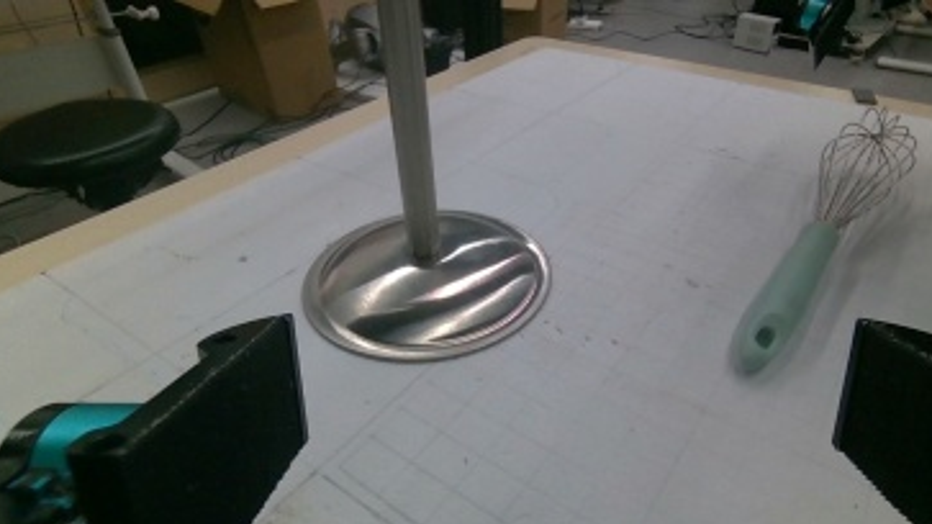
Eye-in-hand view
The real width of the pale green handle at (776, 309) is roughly 22 millimeters.
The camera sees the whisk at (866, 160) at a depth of 465 millimeters.
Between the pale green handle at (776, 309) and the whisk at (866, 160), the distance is 275 millimeters.
